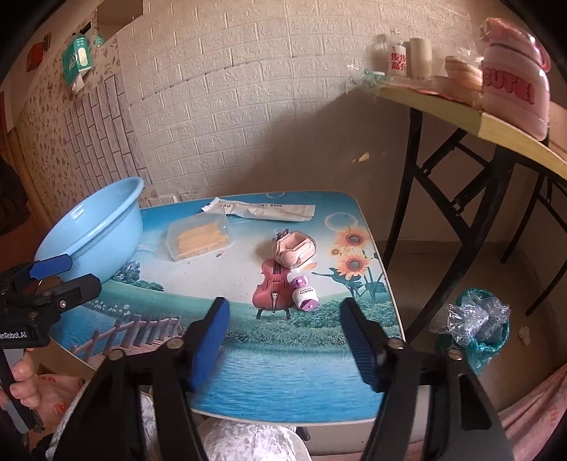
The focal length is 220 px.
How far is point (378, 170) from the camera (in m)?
0.720
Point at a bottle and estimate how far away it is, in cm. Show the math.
Location: (304, 295)
Edges: (294, 278), (312, 309)
Size in pixels = sqrt((312 - 294)^2 + (309 - 278)^2) = 36 px
True size ≈ 3.5 cm
Depth = focal length * true size / size in pixels = 220 * 3.5 / 36 = 21.4 cm
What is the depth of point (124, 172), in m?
0.820
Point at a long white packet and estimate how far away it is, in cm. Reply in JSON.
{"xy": [274, 212], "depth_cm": 32.6}
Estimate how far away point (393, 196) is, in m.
0.780
